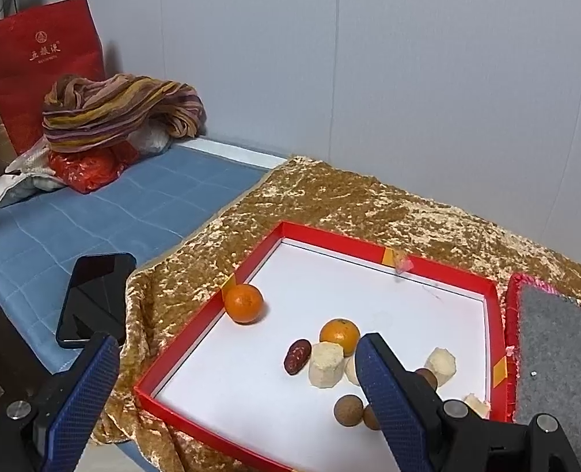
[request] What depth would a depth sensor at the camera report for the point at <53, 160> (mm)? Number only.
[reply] 516
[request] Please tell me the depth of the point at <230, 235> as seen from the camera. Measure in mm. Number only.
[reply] 438
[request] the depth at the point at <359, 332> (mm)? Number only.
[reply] 288
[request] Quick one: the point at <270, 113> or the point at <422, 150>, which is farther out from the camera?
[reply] point at <270, 113>
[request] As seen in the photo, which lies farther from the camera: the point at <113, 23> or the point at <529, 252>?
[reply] point at <113, 23>
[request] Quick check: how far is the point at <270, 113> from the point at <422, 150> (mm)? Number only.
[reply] 279
